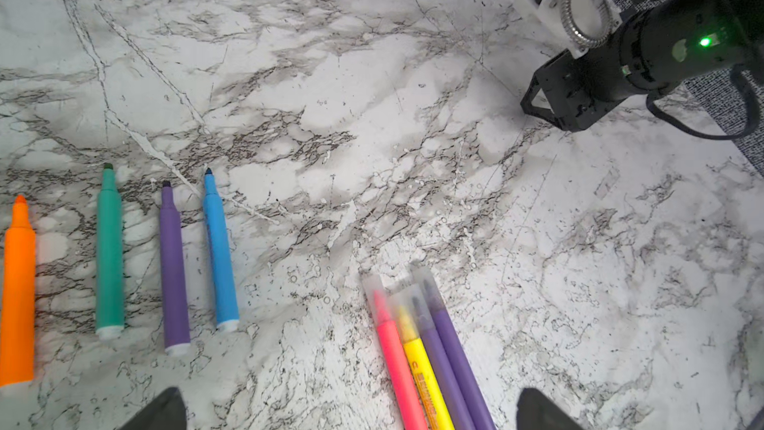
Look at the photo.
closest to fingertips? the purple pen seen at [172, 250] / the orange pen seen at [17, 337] The purple pen is closer.
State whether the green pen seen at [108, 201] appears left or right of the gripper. From what I can see, left.
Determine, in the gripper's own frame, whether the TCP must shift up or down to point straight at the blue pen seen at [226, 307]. In the gripper frame, pointing straight at the blue pen seen at [226, 307] requires the gripper to move down.
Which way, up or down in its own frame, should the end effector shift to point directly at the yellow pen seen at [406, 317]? It's down in the gripper's frame.
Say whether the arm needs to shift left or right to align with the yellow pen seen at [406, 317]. It's right for the yellow pen seen at [406, 317].
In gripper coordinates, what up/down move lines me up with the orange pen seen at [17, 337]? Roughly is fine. You'd move 7 cm down.
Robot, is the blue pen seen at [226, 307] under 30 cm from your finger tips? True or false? True
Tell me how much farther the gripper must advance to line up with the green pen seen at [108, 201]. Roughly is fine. 16 cm along the approach axis.
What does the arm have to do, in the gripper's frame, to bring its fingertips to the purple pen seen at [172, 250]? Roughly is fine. Move 13 cm left, 5 cm down and 14 cm forward.
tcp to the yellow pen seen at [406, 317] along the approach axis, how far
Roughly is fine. About 14 cm, forward only.
